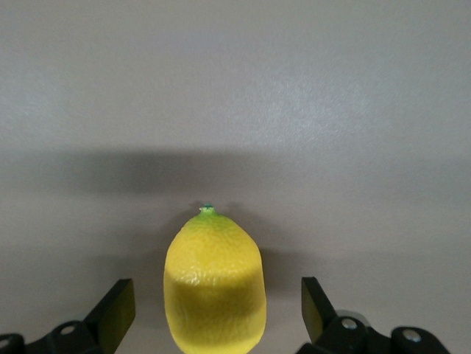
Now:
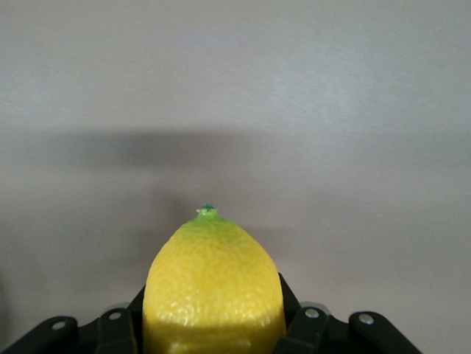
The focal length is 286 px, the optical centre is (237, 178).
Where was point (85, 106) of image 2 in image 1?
out of view
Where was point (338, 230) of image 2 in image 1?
[266, 216]
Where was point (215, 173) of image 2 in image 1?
[114, 139]
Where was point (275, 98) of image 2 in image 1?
[185, 48]
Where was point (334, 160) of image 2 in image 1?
[258, 126]
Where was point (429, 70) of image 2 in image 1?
[370, 18]
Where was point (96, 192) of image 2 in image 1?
out of view
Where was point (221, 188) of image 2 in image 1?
[120, 158]
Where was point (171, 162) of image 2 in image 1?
[60, 124]
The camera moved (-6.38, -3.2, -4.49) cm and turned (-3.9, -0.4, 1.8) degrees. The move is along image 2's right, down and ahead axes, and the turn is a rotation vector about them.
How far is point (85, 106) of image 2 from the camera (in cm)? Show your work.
Match in image 1: out of view, so can't triangulate
Depth by eye ≈ 22.2 cm
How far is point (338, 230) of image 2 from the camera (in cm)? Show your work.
Match in image 1: (266, 216)
Lens distortion: small
Corrected for the turn = (266, 216) rotated by (3.9, 0.4, -1.8) degrees = (269, 195)
Disparity in x = 269 - 338 = -69 px
Pixels from centre = 269 - 237 = 32 px
Depth = (focal length * move right - pixels from centre * move ahead) / disparity = (286 * (-6.38) - 32 * (-4.49)) / (-69) = (-1824.68 - (-143.68)) / (-69) = -1681 / (-69) = 24.4 cm
